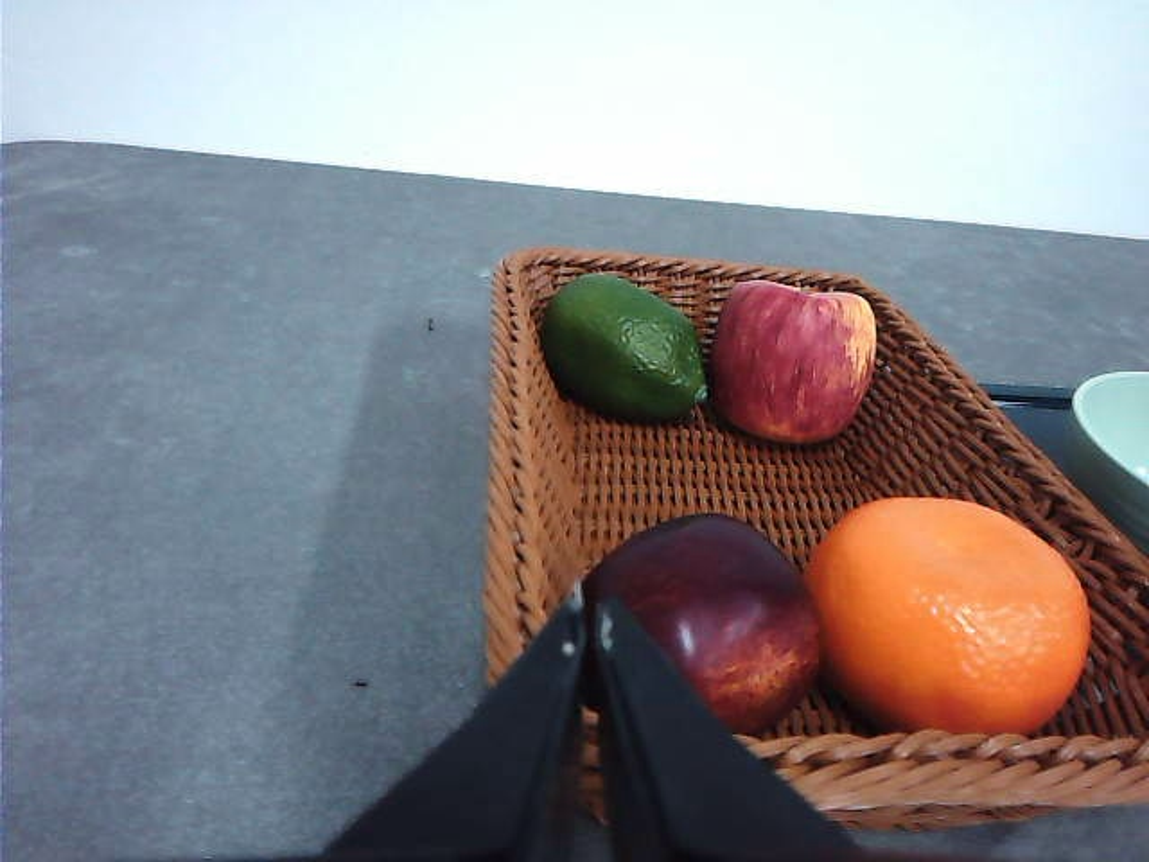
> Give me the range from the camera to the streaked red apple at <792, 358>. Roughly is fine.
The camera is 336 millimeters from the streaked red apple at <792, 358>.
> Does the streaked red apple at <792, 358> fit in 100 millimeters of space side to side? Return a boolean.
true
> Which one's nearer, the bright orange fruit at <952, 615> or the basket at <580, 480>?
The bright orange fruit is closer.
